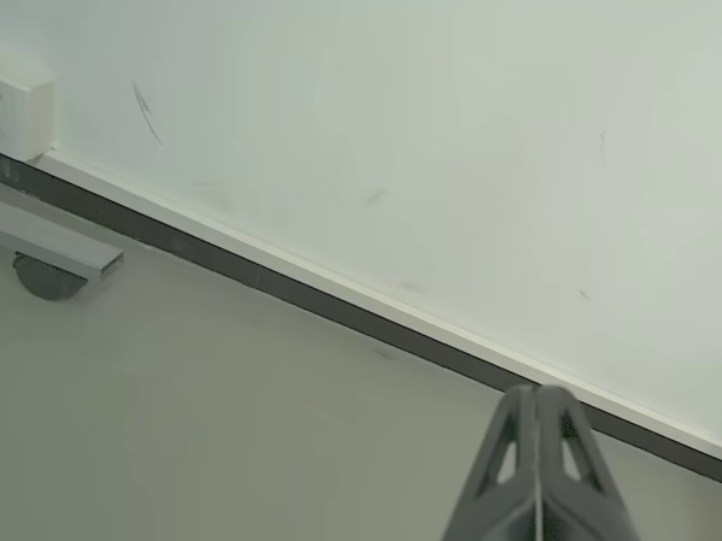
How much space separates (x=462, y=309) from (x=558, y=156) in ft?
0.779

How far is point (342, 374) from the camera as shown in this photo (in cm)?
76.5

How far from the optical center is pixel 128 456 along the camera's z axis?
610mm

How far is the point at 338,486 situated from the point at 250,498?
8.9 cm

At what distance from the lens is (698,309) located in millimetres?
660

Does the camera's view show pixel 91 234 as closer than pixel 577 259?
No

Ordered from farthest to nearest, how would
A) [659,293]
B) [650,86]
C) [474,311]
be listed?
[474,311], [659,293], [650,86]

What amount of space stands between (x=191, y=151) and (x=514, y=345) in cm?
45.4

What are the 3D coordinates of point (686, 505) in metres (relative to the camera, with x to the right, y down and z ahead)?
(0.453, 0.331, 0.721)

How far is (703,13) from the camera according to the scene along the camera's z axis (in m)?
0.527

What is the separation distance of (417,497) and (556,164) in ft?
1.324

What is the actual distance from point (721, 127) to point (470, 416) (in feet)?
1.512

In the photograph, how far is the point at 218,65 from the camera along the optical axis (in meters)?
0.715

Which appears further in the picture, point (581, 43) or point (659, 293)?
point (659, 293)

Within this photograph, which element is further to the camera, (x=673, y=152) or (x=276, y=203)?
(x=276, y=203)

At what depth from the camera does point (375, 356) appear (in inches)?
31.82

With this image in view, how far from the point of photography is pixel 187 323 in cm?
76.9

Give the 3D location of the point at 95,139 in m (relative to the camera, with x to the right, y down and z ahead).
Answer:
(-0.299, -0.148, 0.809)

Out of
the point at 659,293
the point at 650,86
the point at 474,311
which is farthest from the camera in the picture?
the point at 474,311

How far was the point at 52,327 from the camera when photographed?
2.348 ft

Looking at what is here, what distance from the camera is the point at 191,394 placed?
68.6 centimetres

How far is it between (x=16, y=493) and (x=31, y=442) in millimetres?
53

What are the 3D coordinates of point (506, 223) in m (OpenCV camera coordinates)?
(0.170, -0.058, 0.692)
